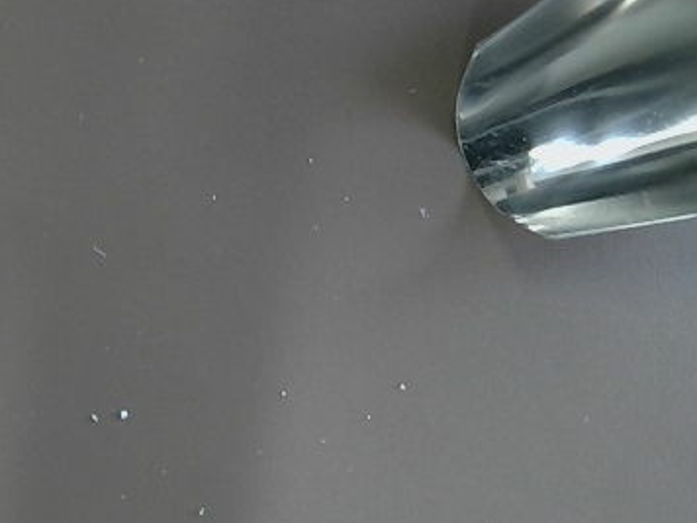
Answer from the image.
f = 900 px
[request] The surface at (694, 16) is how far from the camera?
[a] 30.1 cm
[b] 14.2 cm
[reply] a
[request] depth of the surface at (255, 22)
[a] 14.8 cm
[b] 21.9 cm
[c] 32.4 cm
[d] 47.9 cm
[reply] c
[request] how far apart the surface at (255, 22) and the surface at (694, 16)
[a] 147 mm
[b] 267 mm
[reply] a
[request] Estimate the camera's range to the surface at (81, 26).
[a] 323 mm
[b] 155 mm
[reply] a
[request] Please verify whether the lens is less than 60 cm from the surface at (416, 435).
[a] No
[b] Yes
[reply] b
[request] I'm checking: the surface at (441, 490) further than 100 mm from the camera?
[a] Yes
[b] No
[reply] a
